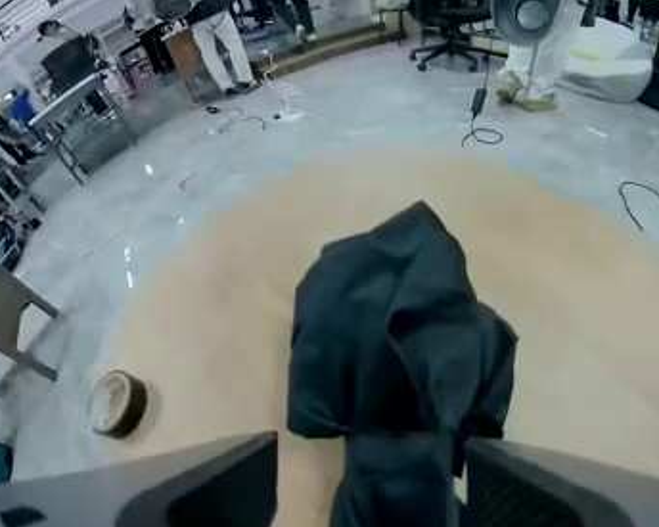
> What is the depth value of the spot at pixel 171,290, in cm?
30.1 centimeters.
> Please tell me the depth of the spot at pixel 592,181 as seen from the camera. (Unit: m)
0.875 meters.
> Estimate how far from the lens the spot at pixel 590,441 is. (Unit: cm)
11.2 centimeters.
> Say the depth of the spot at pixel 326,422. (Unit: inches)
5.3 inches.
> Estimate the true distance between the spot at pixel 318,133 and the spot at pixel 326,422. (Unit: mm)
1631 millimeters.
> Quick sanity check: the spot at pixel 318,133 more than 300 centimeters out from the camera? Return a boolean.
False
